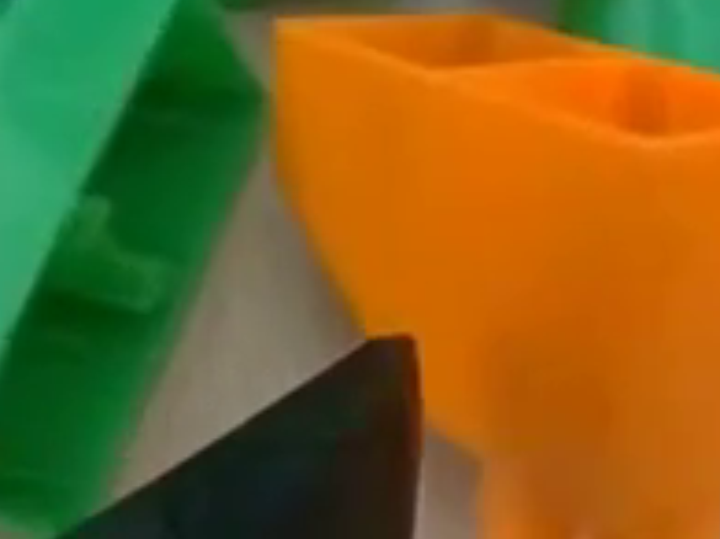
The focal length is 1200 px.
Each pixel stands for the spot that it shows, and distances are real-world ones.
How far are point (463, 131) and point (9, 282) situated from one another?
0.156 ft

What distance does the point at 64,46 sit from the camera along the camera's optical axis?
13.8 centimetres

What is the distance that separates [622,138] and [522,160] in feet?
0.039

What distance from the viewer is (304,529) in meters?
0.080

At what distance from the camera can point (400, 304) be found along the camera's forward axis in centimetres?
13.2

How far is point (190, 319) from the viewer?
0.155 metres

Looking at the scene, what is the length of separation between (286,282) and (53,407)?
0.099 feet

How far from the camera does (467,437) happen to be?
127 mm

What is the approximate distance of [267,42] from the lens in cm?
17.0

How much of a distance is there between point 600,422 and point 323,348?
0.048 metres

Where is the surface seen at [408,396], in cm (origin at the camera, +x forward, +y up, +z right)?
(10.4, -1.1, 0.5)

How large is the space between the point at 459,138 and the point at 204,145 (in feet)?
0.170

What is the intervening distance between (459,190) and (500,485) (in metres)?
0.031

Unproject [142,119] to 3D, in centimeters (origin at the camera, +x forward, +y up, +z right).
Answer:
(16.1, 1.9, -2.7)

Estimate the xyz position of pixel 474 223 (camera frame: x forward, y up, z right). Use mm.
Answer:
(117, 4, 11)

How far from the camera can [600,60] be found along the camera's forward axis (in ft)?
0.410

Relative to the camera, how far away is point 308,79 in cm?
14.0

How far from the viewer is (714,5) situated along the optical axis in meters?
0.135
